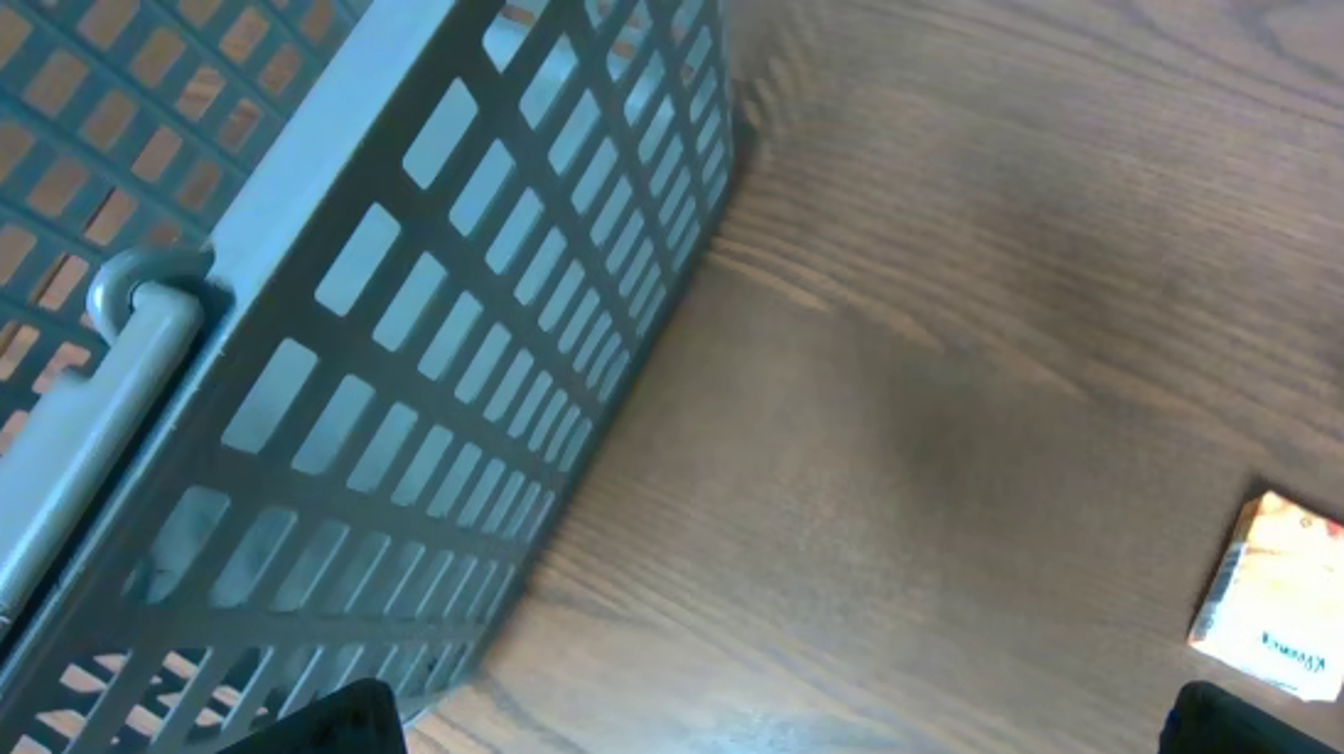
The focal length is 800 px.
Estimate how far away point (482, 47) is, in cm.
18.5
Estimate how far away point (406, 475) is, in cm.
23.4
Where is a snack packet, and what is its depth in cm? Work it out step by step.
Location: (1278, 622)
Edge pixels: (1258, 677), (1325, 519)
Apparent size = √((1325 - 1258)² + (677 - 519)²) = 172 px
True size ≈ 7.4 cm
Depth = focal length × true size / apparent size = 800 × 7.4 / 172 = 34.4 cm
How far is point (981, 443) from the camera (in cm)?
39.1
